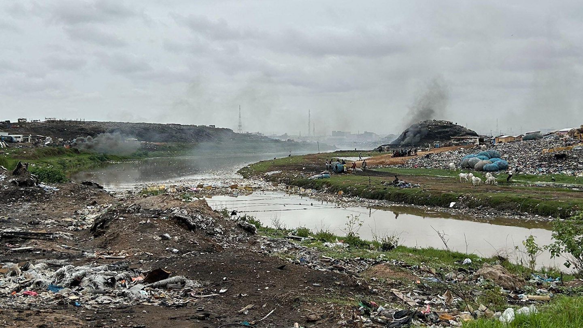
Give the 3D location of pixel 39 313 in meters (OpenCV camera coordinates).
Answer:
(-3.27, 1.94, 5.73)

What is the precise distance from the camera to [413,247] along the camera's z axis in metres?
12.8

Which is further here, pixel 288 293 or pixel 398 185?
pixel 398 185

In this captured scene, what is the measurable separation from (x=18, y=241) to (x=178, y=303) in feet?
20.2

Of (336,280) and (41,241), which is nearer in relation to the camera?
(336,280)

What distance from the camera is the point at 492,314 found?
5676mm

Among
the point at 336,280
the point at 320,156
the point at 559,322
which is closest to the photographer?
the point at 559,322

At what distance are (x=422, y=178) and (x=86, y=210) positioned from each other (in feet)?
65.7

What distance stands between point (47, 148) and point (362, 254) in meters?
50.2

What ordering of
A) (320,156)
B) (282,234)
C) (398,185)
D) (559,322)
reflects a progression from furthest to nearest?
(320,156)
(398,185)
(282,234)
(559,322)

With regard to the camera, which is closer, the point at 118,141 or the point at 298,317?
the point at 298,317

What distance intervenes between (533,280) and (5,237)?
468 inches

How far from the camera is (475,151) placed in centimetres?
3906

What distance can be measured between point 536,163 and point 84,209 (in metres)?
27.0

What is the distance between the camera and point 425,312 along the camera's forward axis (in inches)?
238

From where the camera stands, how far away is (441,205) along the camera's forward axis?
2058 cm

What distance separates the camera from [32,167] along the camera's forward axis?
31609 mm

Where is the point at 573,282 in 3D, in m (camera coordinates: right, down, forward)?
(5.32, 2.24, 8.34)

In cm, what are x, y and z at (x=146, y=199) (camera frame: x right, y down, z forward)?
(-470, 115, 1431)

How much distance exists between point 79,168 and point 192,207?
41881 mm

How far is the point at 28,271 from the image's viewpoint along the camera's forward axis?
782 cm

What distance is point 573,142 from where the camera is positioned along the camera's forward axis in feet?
117

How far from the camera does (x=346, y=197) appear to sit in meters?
24.2
